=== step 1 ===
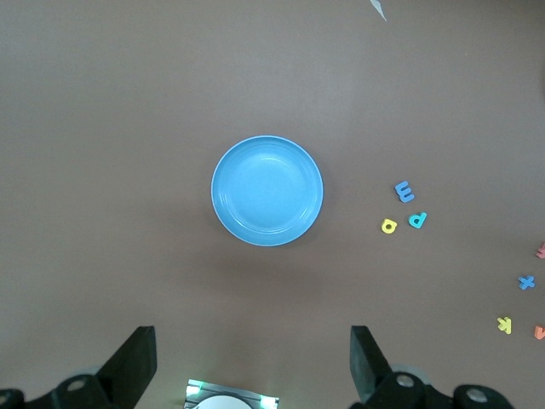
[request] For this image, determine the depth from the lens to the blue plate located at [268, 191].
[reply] 600 millimeters
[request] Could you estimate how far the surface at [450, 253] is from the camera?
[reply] 623 millimeters
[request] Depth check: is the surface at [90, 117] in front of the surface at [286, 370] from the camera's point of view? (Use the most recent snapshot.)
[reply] Yep
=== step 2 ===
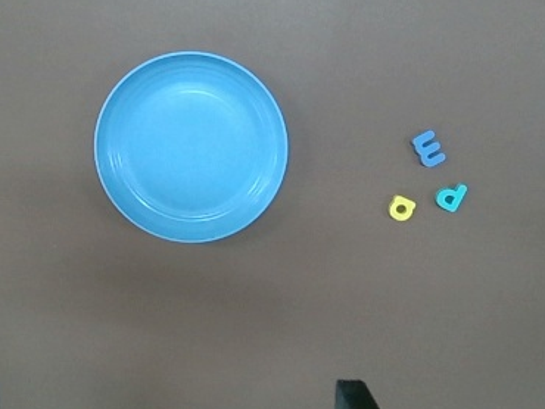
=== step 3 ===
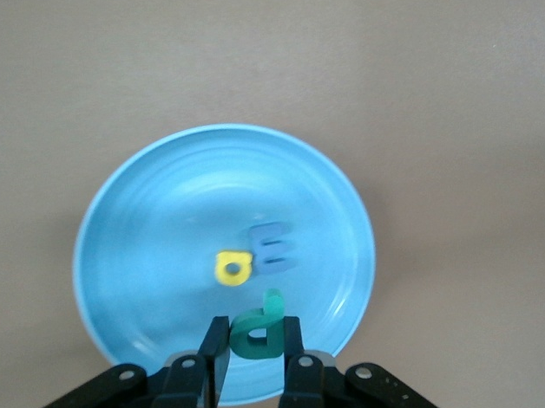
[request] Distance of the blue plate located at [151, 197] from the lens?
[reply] 223 millimeters
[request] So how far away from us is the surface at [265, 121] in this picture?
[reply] 237 millimeters
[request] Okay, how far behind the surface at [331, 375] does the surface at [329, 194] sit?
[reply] 120 millimeters
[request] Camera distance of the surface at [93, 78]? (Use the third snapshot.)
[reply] 214 millimeters
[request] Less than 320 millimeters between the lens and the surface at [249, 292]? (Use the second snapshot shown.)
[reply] Nope
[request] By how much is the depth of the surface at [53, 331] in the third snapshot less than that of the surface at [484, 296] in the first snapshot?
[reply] 404 millimeters
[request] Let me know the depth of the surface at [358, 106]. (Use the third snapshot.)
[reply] 246 millimeters
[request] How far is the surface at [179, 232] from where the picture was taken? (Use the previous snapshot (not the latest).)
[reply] 599 millimeters
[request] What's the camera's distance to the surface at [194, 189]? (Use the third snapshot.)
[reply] 229 millimeters
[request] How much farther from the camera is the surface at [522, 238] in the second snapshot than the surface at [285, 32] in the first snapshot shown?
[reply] 105 millimeters
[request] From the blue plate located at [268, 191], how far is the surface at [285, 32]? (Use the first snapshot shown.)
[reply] 271 millimeters
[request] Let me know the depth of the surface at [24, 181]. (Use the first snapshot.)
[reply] 613 millimeters
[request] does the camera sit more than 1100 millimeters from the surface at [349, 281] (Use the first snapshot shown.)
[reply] Nope
